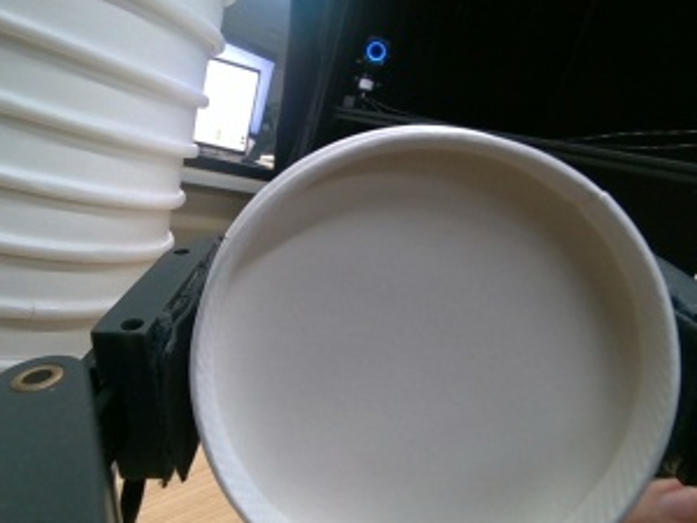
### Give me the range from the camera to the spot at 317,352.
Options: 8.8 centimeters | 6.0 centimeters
8.8 centimeters

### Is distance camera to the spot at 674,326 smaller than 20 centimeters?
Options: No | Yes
Yes

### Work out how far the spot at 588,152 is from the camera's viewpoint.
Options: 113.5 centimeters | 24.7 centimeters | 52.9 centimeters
113.5 centimeters

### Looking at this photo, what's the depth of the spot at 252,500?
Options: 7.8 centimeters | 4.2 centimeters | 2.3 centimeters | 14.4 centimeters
7.8 centimeters

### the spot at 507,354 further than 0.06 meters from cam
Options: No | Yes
Yes

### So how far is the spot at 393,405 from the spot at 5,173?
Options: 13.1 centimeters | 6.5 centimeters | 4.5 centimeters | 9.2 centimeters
9.2 centimeters

